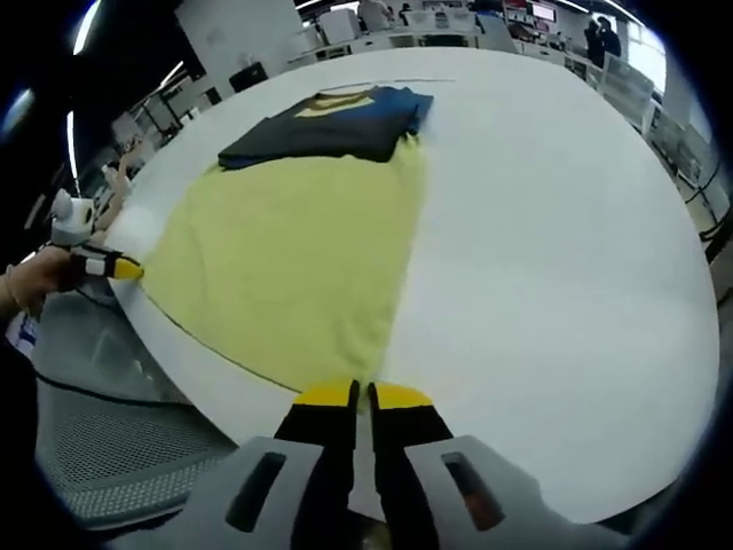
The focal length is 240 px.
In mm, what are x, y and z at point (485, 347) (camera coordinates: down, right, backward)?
(39, 65, -114)

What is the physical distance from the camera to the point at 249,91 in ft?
2.850

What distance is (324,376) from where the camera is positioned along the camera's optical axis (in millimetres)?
127

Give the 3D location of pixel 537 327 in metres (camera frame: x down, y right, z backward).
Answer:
(0.030, 0.099, -0.110)

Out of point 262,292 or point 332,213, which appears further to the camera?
point 332,213

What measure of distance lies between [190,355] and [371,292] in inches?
6.36

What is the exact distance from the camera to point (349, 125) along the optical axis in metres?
0.263

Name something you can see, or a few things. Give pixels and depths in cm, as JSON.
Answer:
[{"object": "folded dark shirt", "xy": [332, 123], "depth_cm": 28.4}]

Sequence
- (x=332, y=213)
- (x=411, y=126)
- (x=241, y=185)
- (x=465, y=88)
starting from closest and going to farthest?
(x=332, y=213), (x=411, y=126), (x=241, y=185), (x=465, y=88)

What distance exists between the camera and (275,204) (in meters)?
0.218

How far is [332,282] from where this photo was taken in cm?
15.7

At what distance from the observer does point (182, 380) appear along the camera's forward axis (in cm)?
14.8

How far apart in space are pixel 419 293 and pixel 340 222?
8.3 cm

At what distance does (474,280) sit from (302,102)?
45.8cm

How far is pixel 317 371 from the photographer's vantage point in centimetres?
12.9

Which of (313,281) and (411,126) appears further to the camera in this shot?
(411,126)

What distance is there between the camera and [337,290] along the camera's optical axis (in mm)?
153
